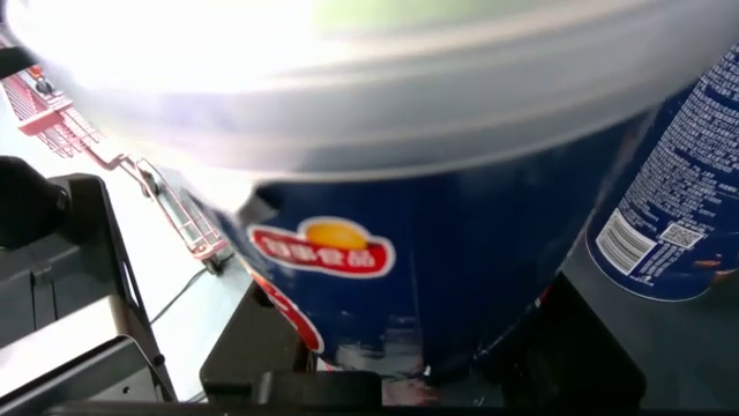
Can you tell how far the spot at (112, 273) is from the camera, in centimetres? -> 40.8 centimetres.
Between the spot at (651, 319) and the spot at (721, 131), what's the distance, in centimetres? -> 10.8 centimetres.
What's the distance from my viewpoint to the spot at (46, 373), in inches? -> 13.8 inches.
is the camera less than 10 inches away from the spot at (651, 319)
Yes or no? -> Yes.
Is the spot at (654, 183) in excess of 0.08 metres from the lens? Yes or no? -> Yes.
